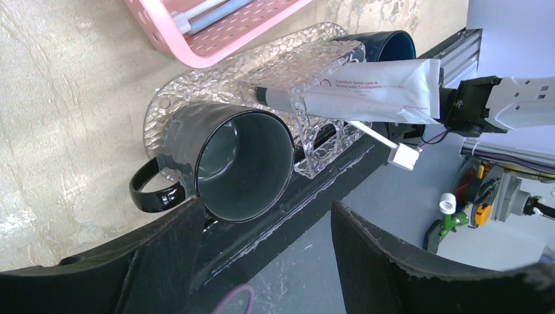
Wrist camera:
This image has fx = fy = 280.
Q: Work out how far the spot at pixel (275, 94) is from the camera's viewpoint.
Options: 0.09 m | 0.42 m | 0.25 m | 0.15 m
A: 0.25 m
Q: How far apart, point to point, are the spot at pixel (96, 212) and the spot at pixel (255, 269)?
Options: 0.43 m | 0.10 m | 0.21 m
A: 0.21 m
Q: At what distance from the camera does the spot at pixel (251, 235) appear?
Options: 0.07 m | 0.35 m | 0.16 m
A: 0.35 m
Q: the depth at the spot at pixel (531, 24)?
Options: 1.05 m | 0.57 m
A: 0.57 m
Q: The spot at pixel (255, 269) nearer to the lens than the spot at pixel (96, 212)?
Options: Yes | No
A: No
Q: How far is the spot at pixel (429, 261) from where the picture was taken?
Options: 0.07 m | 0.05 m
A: 0.07 m
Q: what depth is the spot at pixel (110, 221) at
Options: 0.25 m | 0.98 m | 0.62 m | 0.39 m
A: 0.25 m
